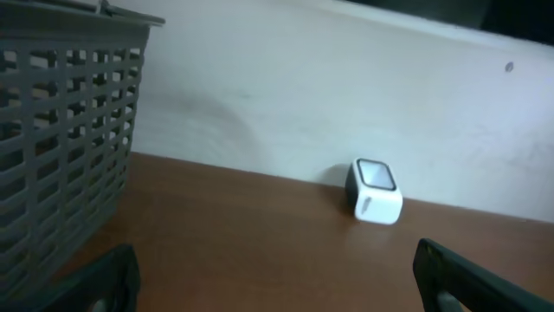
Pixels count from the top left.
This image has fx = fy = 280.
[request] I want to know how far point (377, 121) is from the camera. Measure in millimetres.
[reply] I'd estimate 625 millimetres.
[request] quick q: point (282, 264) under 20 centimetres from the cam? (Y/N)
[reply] N
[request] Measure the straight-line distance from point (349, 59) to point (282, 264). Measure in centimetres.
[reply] Roughly 42.2 centimetres in a straight line.
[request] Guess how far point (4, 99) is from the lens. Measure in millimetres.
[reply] The camera is 182 millimetres from point (4, 99).
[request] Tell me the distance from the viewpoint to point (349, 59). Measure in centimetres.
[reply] The camera is 57.9 centimetres from point (349, 59).
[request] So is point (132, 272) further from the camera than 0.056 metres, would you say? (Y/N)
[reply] Y
